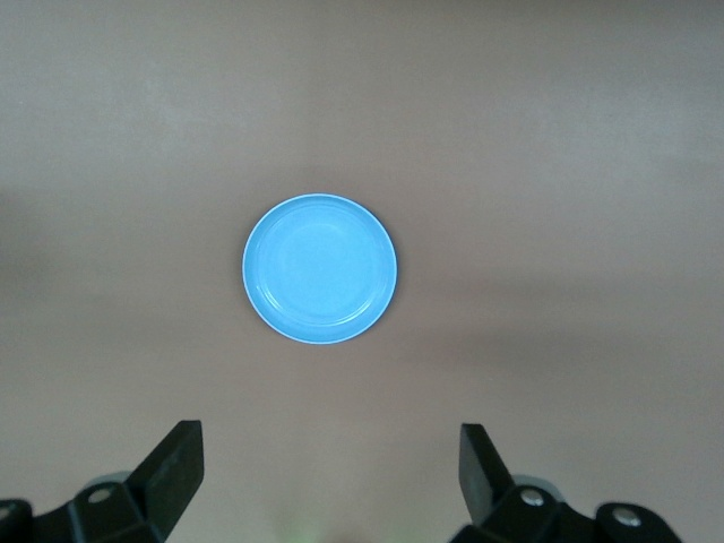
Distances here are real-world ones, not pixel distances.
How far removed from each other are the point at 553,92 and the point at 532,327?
309 millimetres

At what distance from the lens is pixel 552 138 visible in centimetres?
55.8

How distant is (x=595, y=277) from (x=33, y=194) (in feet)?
2.474

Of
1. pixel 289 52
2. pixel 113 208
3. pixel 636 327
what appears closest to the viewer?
pixel 289 52

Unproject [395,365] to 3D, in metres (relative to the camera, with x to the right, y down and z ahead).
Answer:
(0.043, 0.130, 0.616)

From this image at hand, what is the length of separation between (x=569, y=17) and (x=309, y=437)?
653 mm

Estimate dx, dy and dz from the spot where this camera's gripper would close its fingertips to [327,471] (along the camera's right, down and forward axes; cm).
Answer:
(-4.5, 23.5, 48.5)

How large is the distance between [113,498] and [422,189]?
0.510 meters

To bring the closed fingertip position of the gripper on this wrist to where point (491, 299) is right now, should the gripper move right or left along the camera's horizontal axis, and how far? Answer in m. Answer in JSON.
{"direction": "right", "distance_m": 0.184}

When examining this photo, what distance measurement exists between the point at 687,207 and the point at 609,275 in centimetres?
13.3

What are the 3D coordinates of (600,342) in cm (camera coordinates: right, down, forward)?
(33.0, 9.7, 61.1)

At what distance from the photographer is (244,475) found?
650 millimetres

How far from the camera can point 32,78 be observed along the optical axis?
1.754 ft

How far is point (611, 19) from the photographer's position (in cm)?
53.2

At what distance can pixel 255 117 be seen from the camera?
1.798 feet

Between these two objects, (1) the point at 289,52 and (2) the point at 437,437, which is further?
(2) the point at 437,437

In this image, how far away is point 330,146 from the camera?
55.6cm

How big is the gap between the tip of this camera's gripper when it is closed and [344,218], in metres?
0.422

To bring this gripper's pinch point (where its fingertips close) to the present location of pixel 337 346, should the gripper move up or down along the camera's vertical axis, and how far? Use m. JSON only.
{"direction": "down", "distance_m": 0.042}

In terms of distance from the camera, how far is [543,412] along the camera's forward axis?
63.1cm

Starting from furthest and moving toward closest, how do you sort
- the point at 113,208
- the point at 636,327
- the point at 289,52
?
1. the point at 636,327
2. the point at 113,208
3. the point at 289,52

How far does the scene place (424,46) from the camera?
21.03 inches

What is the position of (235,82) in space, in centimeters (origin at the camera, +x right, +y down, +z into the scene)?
(-16.0, -23.7, 53.9)

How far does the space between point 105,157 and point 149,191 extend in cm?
6.8

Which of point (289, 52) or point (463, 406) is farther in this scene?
point (463, 406)

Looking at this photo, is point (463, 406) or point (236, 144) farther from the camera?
point (463, 406)

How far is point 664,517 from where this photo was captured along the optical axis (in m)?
0.667
